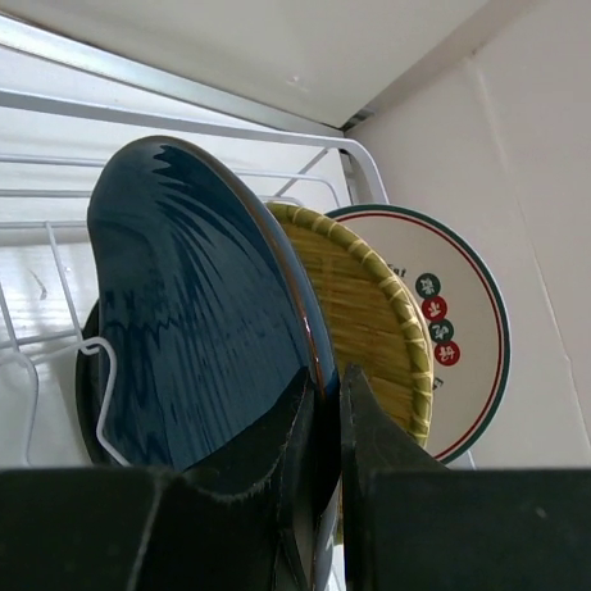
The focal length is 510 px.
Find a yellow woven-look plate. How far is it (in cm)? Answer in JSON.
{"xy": [377, 326], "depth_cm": 23.5}
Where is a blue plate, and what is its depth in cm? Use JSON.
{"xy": [212, 321], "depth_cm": 16.7}
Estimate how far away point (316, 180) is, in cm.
49.6
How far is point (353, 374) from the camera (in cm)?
13.2
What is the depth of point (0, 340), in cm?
26.8
